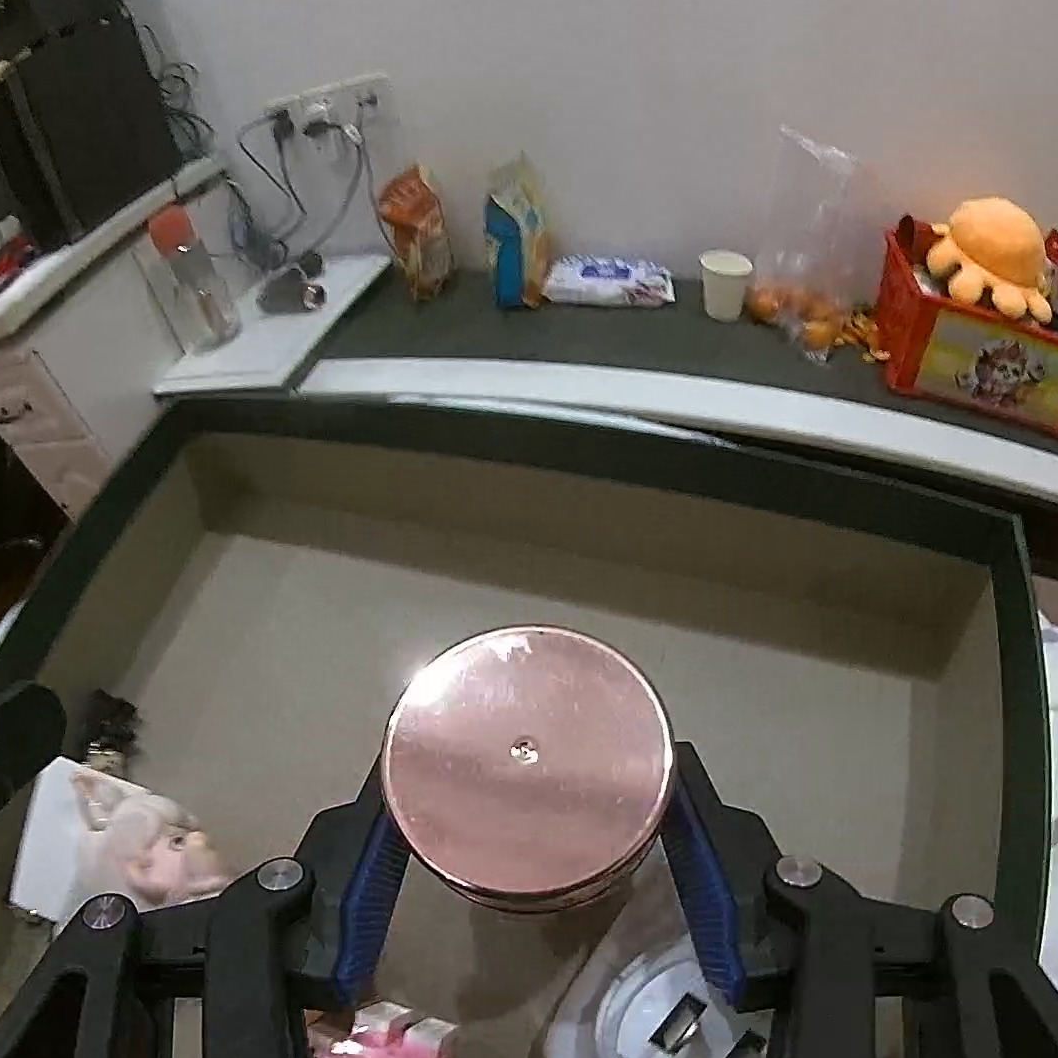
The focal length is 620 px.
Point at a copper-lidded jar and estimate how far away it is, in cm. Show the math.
Position in the image: (527, 755)
Edge pixels: (481, 903), (572, 631)
Size in pixels = √((572 - 481)² + (903 - 631)²) = 287 px
Actual size ≈ 4.6 cm
Depth = focal length × actual size / size in pixels = 620 × 4.6 / 287 = 9.9 cm
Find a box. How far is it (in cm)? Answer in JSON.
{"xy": [1022, 371], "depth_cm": 59.0}
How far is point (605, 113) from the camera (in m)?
0.69
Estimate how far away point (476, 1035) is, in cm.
12.6
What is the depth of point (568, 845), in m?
0.09
